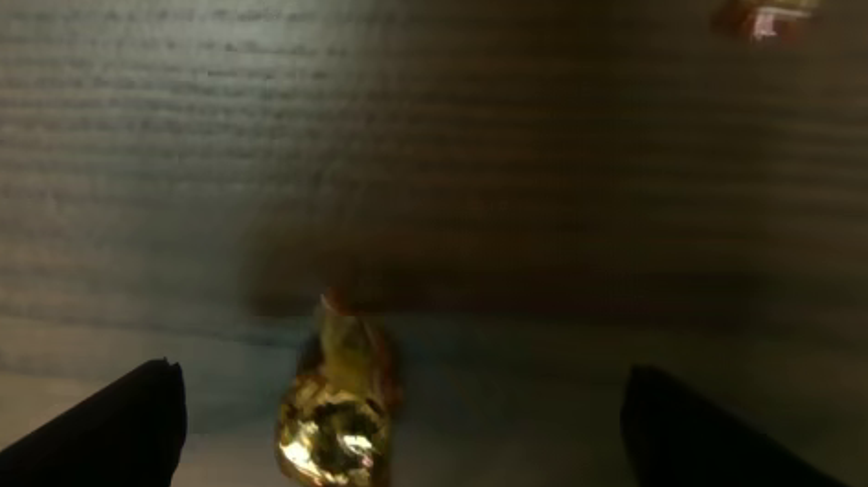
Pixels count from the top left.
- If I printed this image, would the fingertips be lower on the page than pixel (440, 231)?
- yes
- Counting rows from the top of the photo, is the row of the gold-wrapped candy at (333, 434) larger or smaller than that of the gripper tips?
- larger
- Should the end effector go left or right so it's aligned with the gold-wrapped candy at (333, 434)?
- left
